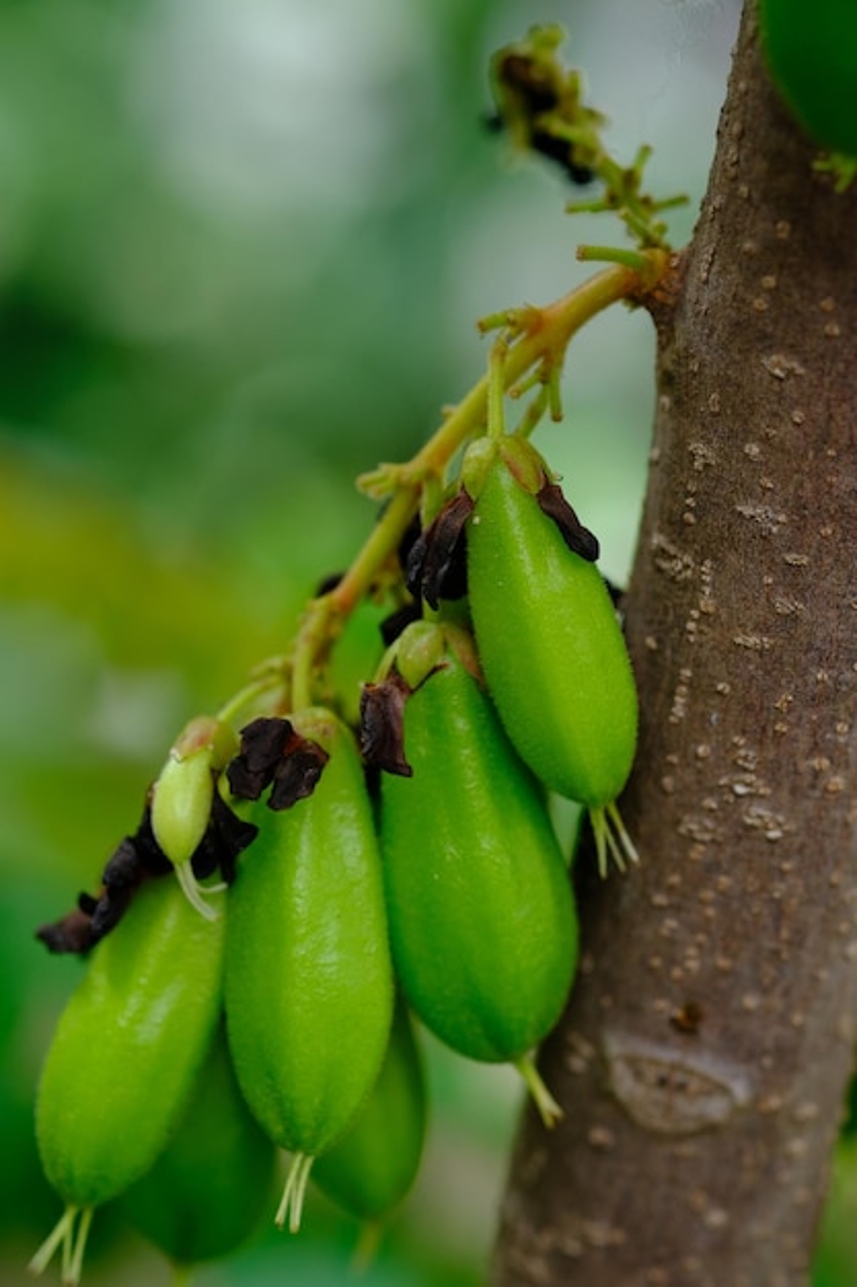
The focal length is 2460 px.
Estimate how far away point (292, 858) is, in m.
0.284
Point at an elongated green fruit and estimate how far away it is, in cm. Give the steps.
Pixel: (309, 961)
Endpoints: (292, 1228), (325, 714)
Size in the image = sqrt((325 - 292)**2 + (1228 - 714)**2) = 515 px
Real size ~ 5.9 cm
Depth = focal length * real size / size in the image = 2460 * 5.9 / 515 = 28.2 cm
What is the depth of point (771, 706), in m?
0.286
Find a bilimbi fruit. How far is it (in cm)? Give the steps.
Pixel: (471, 866)
Endpoints: (430, 623), (545, 1117)
Size in the image = sqrt((545 - 430)**2 + (1117 - 623)**2) = 507 px
Real size ~ 5.9 cm
Depth = focal length * real size / size in the image = 2460 * 5.9 / 507 = 28.6 cm
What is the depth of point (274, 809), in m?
0.282
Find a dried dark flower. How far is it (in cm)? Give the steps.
Pixel: (440, 554)
Endpoints: (426, 601), (461, 490)
Size in the image = sqrt((461 - 426)**2 + (601 - 490)**2) = 116 px
Real size ~ 1.3 cm
Depth = focal length * real size / size in the image = 2460 * 1.3 / 116 = 27.6 cm
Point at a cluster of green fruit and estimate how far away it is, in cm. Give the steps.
Pixel: (348, 895)
Endpoints: (77, 1277), (594, 543)
Size in the image = sqrt((594 - 77)**2 + (1277 - 543)**2) = 898 px
Real size ~ 10.5 cm
Depth = focal length * real size / size in the image = 2460 * 10.5 / 898 = 28.8 cm
